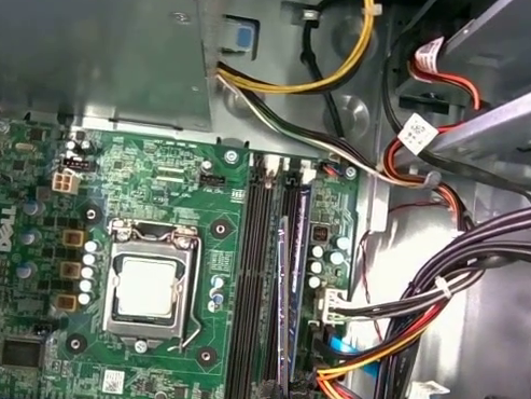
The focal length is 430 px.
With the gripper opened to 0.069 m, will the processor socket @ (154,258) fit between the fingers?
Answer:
Yes.
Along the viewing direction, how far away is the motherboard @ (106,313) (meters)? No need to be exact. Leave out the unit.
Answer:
0.24
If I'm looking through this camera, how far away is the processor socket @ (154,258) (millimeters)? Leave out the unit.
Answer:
244
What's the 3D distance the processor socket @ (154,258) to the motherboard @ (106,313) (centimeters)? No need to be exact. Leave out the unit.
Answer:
4
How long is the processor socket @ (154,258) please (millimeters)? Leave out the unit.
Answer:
69
